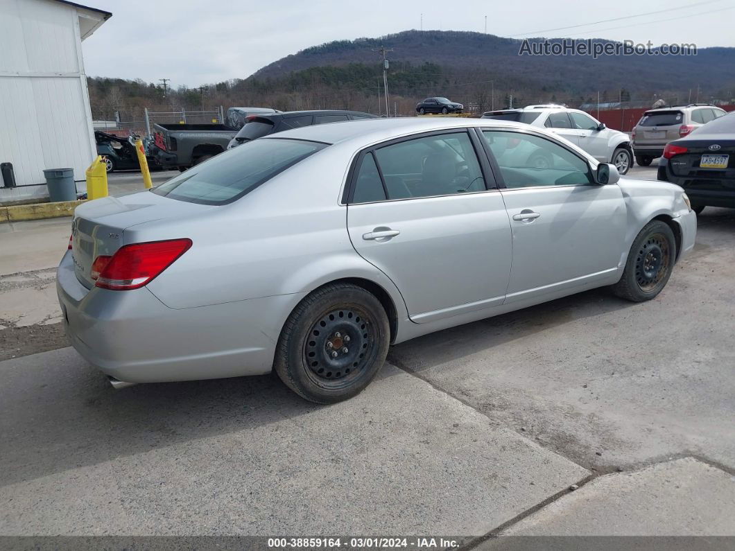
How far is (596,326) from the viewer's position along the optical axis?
4.70m

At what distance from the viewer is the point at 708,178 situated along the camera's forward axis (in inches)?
301

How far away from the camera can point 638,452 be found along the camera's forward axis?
2.99 meters

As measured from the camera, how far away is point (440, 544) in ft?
7.88

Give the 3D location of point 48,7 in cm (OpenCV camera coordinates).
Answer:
(-588, -494, 1103)

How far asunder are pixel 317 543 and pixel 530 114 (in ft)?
40.3

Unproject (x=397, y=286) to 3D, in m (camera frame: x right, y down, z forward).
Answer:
(0.18, 0.07, 3.60)

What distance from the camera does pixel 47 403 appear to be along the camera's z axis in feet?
11.9

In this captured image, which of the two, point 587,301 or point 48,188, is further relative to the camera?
point 48,188

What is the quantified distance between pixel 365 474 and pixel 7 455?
6.07ft

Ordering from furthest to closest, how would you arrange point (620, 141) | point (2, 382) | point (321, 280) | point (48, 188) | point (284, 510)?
point (620, 141)
point (48, 188)
point (2, 382)
point (321, 280)
point (284, 510)

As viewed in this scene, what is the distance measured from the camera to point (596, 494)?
8.75 ft

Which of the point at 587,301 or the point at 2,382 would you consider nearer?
the point at 2,382

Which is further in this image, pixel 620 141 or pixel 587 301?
pixel 620 141

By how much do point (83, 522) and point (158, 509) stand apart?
1.00 feet

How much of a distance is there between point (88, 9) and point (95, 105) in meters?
39.6

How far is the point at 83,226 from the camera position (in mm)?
3371

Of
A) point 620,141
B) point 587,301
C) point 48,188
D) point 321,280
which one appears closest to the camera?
point 321,280

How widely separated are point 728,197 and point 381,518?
689 centimetres

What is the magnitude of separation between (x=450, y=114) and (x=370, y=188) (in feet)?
104

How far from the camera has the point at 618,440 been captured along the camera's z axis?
10.2 feet

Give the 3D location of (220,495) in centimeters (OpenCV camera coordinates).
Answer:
(-67, 100, 273)

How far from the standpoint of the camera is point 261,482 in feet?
9.23
